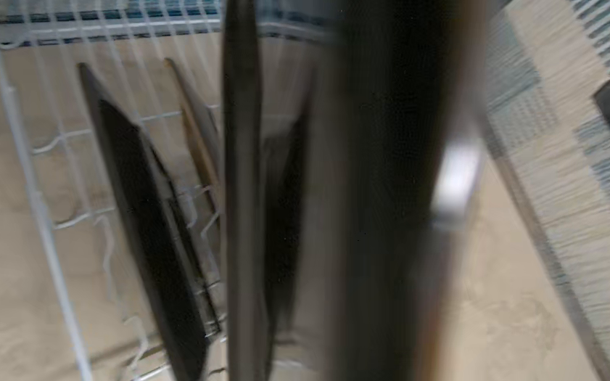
Q: How far is point (48, 43) from where the picture was taken? Answer in a sentence.
A: The camera sees point (48, 43) at a depth of 509 mm.
Q: From the camera, how far is point (554, 293)? Answer in a sentence.
A: In this image, the depth of point (554, 293) is roughly 787 mm.
Q: I want to know how far point (48, 43) is from point (516, 289). Answer in a sentence.
A: The distance from point (48, 43) to point (516, 289) is 695 mm.
Q: Give the depth of point (524, 208) relative to the camera. Answer in a sentence.
A: Point (524, 208) sits 845 mm from the camera.
Q: farther from camera: point (117, 62) or point (20, 332)? Answer in a sentence.
A: Of point (117, 62) and point (20, 332), the one farther from the camera is point (117, 62).
